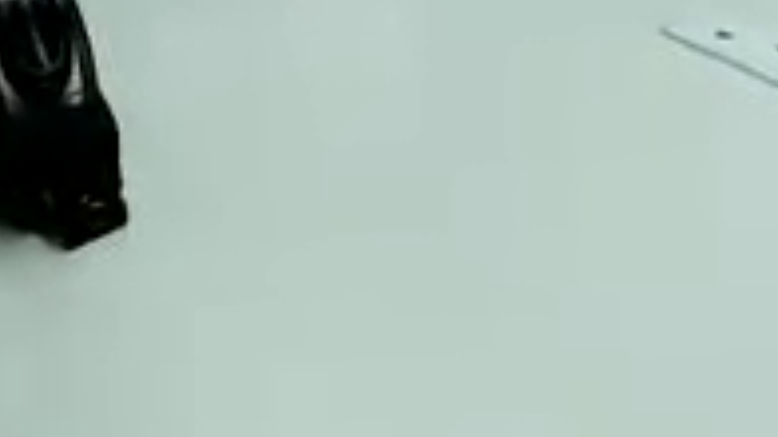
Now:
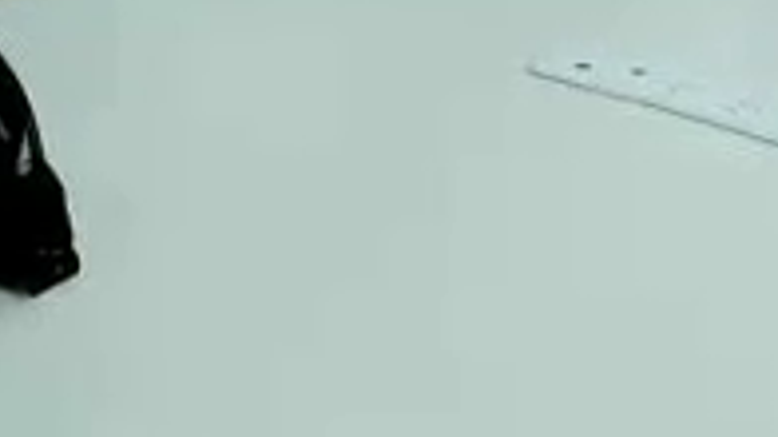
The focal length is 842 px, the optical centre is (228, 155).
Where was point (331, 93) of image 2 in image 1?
[432, 35]
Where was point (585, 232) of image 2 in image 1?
[695, 239]
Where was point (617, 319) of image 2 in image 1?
[717, 356]
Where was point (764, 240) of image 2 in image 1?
out of view
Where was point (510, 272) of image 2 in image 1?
[605, 279]
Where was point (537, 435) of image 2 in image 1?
out of view
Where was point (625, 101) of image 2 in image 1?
[753, 83]
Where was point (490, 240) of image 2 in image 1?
[588, 236]
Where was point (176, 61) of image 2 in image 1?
out of view
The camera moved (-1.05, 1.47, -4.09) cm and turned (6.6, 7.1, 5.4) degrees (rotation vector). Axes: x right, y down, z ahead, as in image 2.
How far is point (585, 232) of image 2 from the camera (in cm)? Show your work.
Same point in image 1: (695, 239)
Lens distortion: too large to triangulate
Depth ≈ 30.6 cm
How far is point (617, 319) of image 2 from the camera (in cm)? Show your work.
Same point in image 1: (717, 356)
Lens distortion: too large to triangulate
Depth ≈ 25.6 cm
